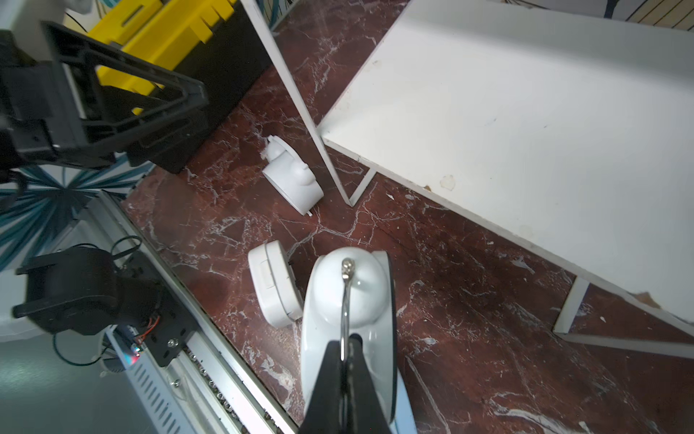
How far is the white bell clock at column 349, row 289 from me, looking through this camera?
From where the picture was taken, the white bell clock at column 349, row 289 is about 10.3 centimetres away.
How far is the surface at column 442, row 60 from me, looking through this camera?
From where the picture was taken, the surface at column 442, row 60 is about 22.7 centimetres away.
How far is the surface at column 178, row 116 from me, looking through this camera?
From where the picture was taken, the surface at column 178, row 116 is about 17.8 centimetres away.
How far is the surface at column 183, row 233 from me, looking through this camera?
From where the picture was taken, the surface at column 183, row 233 is about 44.3 centimetres away.
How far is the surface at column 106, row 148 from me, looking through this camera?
From where the picture was taken, the surface at column 106, row 148 is about 15.0 centimetres away.
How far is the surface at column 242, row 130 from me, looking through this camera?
From where the picture was taken, the surface at column 242, row 130 is about 49.9 centimetres away.
